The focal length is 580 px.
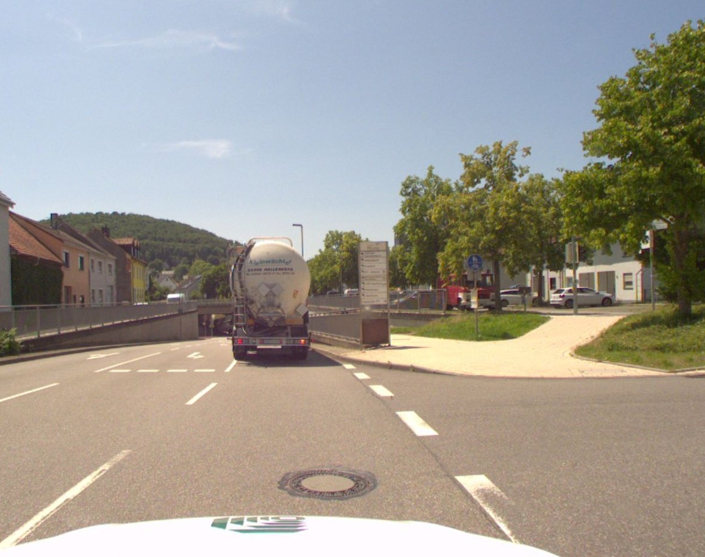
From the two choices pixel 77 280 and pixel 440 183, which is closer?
pixel 440 183

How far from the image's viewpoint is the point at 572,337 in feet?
63.0

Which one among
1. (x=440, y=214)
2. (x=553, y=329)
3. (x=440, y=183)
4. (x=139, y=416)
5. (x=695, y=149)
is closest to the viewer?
(x=139, y=416)

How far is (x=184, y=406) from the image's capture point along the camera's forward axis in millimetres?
8451

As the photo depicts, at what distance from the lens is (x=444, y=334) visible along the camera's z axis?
25224 millimetres

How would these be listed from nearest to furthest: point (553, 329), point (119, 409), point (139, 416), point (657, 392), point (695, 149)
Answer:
point (139, 416) < point (119, 409) < point (657, 392) < point (695, 149) < point (553, 329)

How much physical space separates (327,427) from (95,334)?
84.9 ft

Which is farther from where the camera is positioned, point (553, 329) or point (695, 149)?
point (553, 329)

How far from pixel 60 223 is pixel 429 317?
4551cm

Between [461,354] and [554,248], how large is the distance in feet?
118

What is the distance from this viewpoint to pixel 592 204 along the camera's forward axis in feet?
56.2

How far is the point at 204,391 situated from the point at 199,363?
7.53m

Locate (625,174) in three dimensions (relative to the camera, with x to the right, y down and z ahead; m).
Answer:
(6.61, -2.54, 16.02)

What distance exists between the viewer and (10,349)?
18249 millimetres

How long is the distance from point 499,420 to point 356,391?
11.0ft

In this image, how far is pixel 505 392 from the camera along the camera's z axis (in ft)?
31.7

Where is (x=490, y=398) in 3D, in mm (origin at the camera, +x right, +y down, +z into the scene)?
(1968, 1793, 9076)

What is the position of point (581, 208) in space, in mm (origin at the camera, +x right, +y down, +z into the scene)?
(6211, -1911, 17700)

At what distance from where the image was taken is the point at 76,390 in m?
10.3

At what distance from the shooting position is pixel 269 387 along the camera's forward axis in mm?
10784

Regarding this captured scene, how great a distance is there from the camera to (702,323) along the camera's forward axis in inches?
583

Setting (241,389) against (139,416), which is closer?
(139,416)

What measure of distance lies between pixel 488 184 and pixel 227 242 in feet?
63.0
